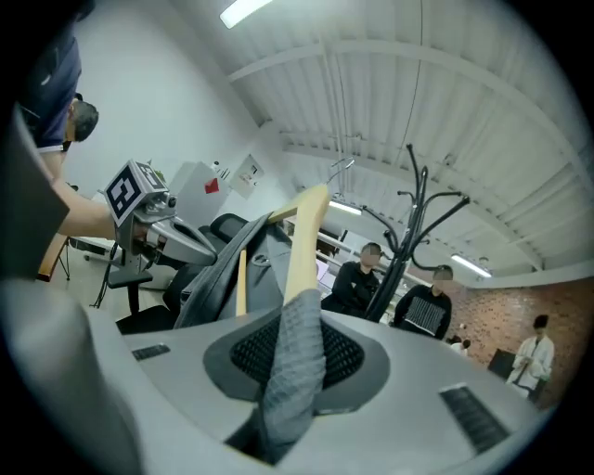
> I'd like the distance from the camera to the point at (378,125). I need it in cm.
119.9 centimetres
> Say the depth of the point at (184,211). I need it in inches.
44.5 inches
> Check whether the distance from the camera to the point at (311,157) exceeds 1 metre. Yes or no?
yes
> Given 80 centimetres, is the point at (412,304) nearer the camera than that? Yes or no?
no
